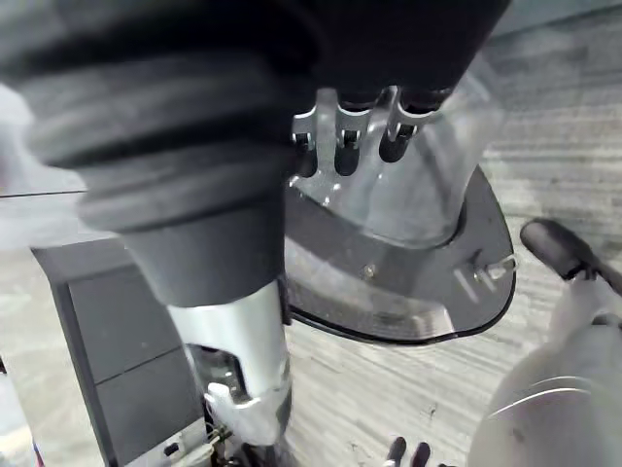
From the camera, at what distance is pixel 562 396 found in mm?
196

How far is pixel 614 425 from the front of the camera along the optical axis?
0.166 metres

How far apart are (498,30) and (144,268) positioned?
73.1cm

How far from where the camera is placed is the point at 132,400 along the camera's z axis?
3.403 feet

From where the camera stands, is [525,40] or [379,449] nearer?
[525,40]

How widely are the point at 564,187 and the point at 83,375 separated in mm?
1348

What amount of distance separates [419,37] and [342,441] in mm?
1317

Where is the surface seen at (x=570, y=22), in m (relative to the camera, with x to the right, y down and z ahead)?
(0.435, -0.362, 0.464)

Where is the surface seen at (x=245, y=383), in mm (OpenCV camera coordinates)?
(-15, 35, 74)

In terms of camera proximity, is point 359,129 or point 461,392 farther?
point 461,392

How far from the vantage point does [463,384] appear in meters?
0.747

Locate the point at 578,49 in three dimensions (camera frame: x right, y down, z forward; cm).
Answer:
(45.0, -32.0, 46.8)

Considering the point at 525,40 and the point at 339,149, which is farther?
the point at 525,40

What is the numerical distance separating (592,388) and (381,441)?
3.131ft

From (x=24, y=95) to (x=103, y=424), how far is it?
127.9cm

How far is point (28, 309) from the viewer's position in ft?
2.796

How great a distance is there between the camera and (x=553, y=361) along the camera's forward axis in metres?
0.242

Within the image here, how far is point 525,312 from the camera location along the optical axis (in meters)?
0.610

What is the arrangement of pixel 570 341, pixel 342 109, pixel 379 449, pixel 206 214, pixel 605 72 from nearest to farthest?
pixel 206 214
pixel 342 109
pixel 570 341
pixel 605 72
pixel 379 449

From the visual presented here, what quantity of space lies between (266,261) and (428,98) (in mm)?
69

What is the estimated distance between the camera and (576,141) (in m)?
0.497

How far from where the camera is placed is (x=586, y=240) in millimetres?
515

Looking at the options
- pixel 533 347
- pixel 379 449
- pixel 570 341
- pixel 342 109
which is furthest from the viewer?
pixel 379 449
